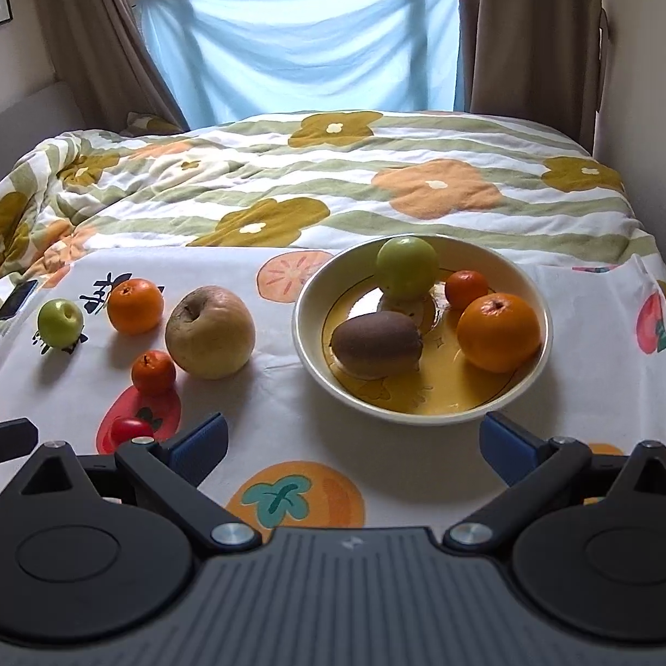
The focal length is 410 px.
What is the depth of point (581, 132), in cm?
117.1
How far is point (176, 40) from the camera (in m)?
1.305
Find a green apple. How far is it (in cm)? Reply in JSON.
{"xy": [59, 321], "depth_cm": 33.4}
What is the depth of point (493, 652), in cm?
3.3
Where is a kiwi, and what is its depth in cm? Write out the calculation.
Location: (376, 345)
Edges: (334, 355), (420, 335)
Span in the image = √((420 − 334)² + (355 − 335)²) = 88 px
True span ≈ 6.3 cm
Distance from the camera = focal length × true span / span in the image = 410 × 6.3 / 88 = 29.4 cm
